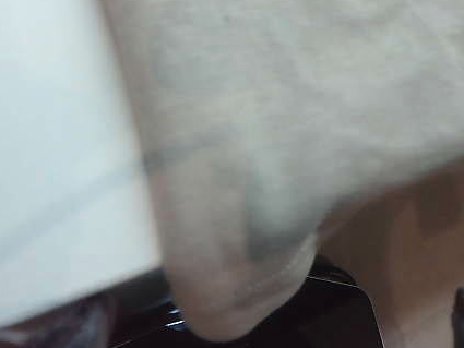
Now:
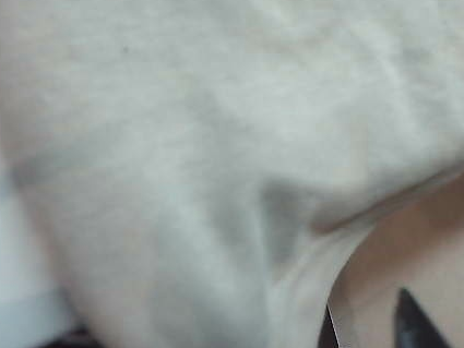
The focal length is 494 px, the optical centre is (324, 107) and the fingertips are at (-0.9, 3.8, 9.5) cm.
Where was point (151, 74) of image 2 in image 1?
[246, 40]
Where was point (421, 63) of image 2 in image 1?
out of view
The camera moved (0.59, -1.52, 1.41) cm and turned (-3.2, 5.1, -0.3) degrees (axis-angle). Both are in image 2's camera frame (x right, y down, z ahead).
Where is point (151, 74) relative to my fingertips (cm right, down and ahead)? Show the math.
Same point in image 1: (246, 40)
Lens distortion: small
With the camera's turn undone = (246, 40) rotated by (3.2, -5.1, 0.3) degrees = (200, 10)
Shift in y = 10 − 74 = -64 px
Pixels from centre = 10 − 107 = -97 px
Depth = (focal length × move down − pixels from centre × move ahead) / shift = (494 × (-1.52) − (-97) × 1.41) / (-64) = (-750.88 − (-136.77)) / (-64) = -614.11 / (-64) = 9.6 cm
Right of the camera = (x − centre x) × depth / focal length = (151 − 324) × 9.6 / 494 = -3.4 cm
Down from the camera = (y − centre y) × depth / focal length = (74 − 107) × 9.6 / 494 = -0.6 cm
Offset = (right, down, depth) − fingertips = (-3.4, -0.6, 9.6) − (-0.9, 3.8, 9.5) = (-2.5, -4.4, 0.1) cm
Would closing now pinch that exact spot? no
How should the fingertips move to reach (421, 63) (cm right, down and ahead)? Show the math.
Same point in image 1: out of view, so can't triangulate
Depth ≈ 13.5 cm
Right of the camera = (x − centre x) × depth / focal length = (421 − 324) × 13.5 / 494 = 2.7 cm
Down from the camera = (y − centre y) × depth / focal length = (63 − 107) × 13.5 / 494 = -1.2 cm
Offset = (right, down, depth) − fingertips = (2.7, -1.2, 13.5) − (-0.9, 3.8, 9.5) = (3.6, -5.0, 4.0) cm
Would closing now pinch that exact spot? no
